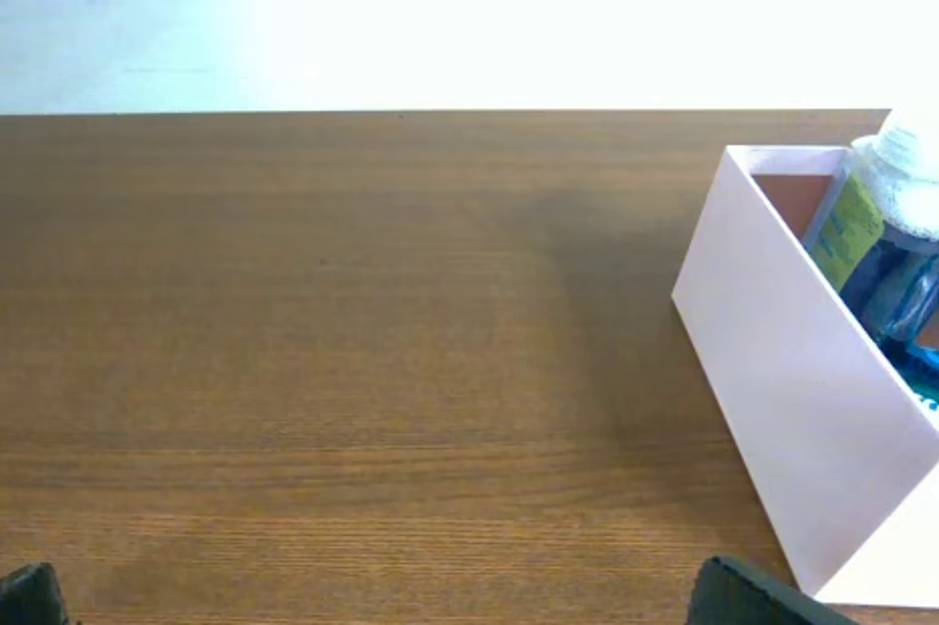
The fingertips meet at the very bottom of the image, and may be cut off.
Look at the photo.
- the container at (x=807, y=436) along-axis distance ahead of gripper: 5.5 inches
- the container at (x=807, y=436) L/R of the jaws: right
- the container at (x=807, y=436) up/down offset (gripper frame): down: 2.4 inches
